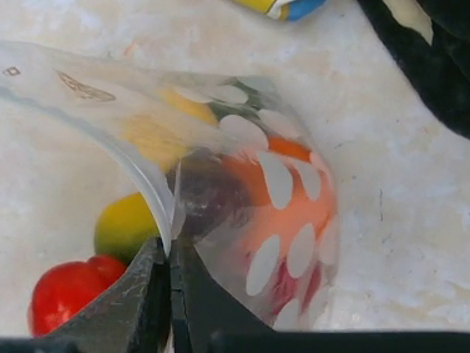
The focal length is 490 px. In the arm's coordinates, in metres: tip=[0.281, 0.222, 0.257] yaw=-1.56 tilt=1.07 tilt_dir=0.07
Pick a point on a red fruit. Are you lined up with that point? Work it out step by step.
Red fruit: pixel (70, 286)
Where the gripper would land if lowered straight down: (206, 262)
Error right in the picture ~ -0.058 m
Error up in the picture ~ -0.014 m
Picture right, in the arm's axes = (cos(yaw), sin(yaw)) = (cos(-1.56), sin(-1.56)) = (0.011, -1.000)
Picture up, in the arm's axes = (-sin(yaw), cos(yaw)) = (1.000, 0.011)
Move = error right * picture right + error up * picture up = -0.058 * (0.011, -1.000) + (-0.014) * (1.000, 0.011) = (-0.015, 0.058) m
Target = tip + move = (0.281, 0.222) + (-0.015, 0.058) = (0.266, 0.280) m
Distance to move = sqrt((-0.015)**2 + 0.058**2) = 0.060 m
Lined up (within 0.02 m)? 0.060 >= 0.02, so no
